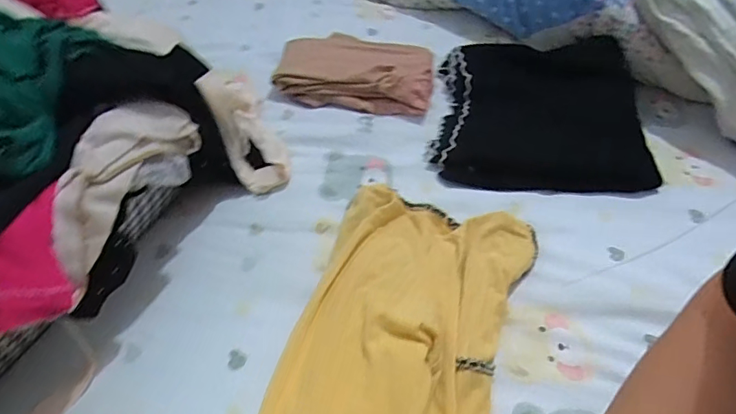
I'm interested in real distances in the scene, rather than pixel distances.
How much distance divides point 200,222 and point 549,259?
1.396ft

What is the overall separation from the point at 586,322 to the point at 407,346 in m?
0.206

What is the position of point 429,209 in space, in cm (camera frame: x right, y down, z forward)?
(7.5, 0.3, 57.8)

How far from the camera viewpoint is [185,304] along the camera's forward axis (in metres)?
0.517

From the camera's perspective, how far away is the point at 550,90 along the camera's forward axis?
727mm

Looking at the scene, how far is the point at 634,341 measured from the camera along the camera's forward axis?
0.492 m

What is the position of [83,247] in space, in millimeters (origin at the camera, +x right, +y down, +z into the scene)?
(-236, 33, 391)

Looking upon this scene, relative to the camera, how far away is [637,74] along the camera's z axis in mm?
714

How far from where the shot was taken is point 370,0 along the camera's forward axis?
0.957 metres

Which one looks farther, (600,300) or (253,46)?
(253,46)

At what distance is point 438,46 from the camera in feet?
2.857

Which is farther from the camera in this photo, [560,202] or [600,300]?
[560,202]

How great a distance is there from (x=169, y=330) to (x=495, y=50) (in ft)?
2.016

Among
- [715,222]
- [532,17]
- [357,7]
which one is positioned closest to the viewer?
[715,222]

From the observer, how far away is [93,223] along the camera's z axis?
1.309 feet

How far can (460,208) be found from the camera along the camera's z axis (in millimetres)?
619

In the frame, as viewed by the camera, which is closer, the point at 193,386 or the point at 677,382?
the point at 677,382

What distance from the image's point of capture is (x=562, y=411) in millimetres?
446

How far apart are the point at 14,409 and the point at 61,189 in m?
0.240

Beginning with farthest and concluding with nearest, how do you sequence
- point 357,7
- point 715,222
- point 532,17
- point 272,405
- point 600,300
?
point 357,7 > point 532,17 > point 715,222 > point 600,300 > point 272,405

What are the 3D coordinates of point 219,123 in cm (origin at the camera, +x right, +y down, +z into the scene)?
(-17.9, -10.0, 56.9)

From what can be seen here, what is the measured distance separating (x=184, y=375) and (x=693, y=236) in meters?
0.598

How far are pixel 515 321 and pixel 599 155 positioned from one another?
298 mm
